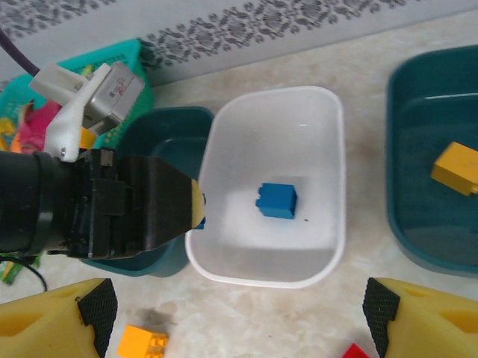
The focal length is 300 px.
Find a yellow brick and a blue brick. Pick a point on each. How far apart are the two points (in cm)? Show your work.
Yellow brick: pixel (455, 169), depth ≈ 28.6 cm
Blue brick: pixel (276, 201), depth ≈ 34.0 cm
Gap in the image plane ≈ 17.4 cm
Depth gap = 34.0 - 28.6 = 5.4 cm
Straight-line distance = √(gap in the image plane² + depth gap²) = √(17.4² + 5.4²) = 18.2 cm
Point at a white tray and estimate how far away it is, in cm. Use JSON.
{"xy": [278, 136], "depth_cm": 42.0}
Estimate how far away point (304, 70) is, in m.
0.477
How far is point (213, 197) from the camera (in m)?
0.372
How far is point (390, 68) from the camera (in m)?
0.417
